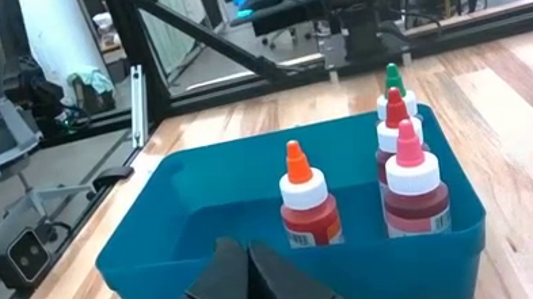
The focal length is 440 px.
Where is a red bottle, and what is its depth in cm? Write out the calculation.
Position in the image: (311, 213)
Edge pixels: (283, 199), (327, 189)
Apparent size = sqrt((327 - 283)**2 + (199 - 189)**2) = 45 px
Actual size ~ 2.6 cm
Depth = focal length * actual size / apparent size = 440 * 2.6 / 45 = 25.4 cm
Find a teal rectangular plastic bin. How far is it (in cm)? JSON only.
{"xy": [208, 198], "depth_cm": 47.2}
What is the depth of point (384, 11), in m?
0.676
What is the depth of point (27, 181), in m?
2.789
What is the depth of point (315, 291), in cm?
7.6
